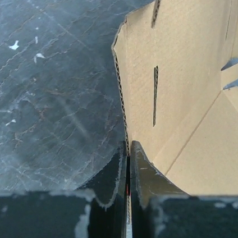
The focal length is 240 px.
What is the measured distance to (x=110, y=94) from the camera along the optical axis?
275 millimetres

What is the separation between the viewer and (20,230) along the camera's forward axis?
0.031 metres

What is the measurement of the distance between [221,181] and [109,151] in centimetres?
15.2

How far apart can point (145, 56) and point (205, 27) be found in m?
0.109

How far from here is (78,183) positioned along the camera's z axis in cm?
24.4

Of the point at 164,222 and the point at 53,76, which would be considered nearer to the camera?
the point at 164,222

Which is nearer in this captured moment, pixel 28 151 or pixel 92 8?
pixel 28 151

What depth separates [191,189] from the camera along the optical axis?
0.283 m

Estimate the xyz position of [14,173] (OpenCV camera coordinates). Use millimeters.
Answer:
(-94, 49, 225)

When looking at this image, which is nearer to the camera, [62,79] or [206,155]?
[62,79]

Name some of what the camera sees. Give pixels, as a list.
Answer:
- box (193,82)

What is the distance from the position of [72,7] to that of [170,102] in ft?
0.545

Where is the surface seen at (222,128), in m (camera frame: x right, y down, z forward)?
(0.140, 0.013, 0.323)

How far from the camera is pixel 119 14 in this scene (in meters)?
0.299

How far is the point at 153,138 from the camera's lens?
19.3cm

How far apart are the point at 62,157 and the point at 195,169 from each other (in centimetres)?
15.6

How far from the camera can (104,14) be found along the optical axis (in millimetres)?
291

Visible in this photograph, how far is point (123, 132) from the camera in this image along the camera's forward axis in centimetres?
27.3
